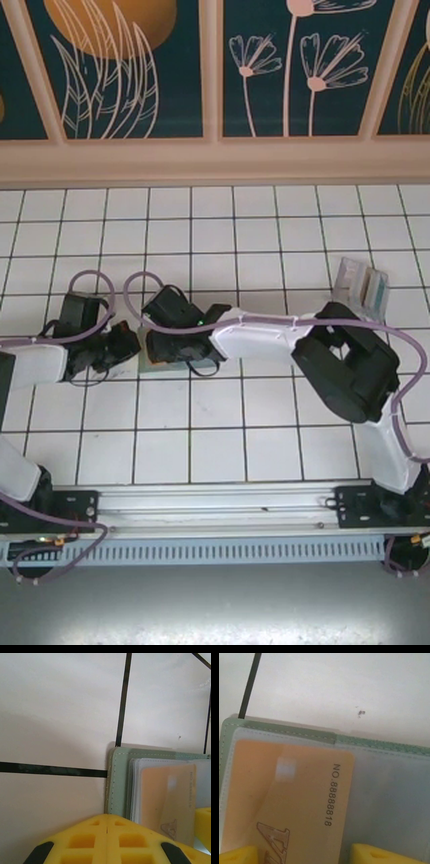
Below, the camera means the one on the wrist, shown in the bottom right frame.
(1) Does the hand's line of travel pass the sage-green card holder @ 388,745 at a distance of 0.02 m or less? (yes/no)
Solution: No.
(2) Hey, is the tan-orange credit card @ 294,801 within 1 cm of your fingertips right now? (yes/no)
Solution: No.
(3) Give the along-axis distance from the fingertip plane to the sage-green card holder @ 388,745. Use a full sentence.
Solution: Along where the gripper points, the separation between its tips and the sage-green card holder @ 388,745 is 1.9 cm.
